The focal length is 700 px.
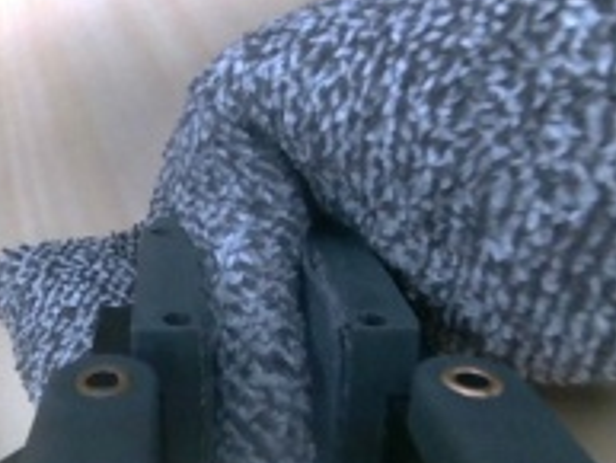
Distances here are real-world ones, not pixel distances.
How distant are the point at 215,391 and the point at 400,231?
3.0 cm

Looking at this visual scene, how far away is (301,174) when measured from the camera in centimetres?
9.7

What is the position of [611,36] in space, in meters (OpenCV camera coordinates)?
(0.031, -0.020, 0.079)

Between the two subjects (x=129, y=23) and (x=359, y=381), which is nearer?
(x=359, y=381)

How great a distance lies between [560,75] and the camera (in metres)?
0.080

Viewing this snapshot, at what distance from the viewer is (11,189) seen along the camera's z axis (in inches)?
7.01

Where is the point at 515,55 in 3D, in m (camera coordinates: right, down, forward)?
(0.022, -0.019, 0.082)

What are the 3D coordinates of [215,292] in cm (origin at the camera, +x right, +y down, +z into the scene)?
(-1.2, 0.8, 8.8)

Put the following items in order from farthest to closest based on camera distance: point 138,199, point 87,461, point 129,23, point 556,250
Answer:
1. point 129,23
2. point 138,199
3. point 556,250
4. point 87,461

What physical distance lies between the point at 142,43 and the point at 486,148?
14.4 centimetres

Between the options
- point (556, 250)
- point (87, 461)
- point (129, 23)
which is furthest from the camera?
point (129, 23)

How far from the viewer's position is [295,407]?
0.269 ft

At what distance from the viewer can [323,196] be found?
9.6 centimetres

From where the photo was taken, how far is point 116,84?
19.2cm

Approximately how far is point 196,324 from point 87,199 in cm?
10.8

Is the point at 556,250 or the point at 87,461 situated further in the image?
the point at 556,250

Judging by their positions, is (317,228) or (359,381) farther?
(317,228)

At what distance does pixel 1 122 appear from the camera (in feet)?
0.636

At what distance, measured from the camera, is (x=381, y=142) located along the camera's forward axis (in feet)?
0.286

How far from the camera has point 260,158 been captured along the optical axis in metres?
0.096

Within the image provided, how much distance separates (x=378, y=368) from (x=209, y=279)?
0.083 feet

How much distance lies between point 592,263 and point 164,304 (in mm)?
46

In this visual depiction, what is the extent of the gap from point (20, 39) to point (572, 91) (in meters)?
0.187
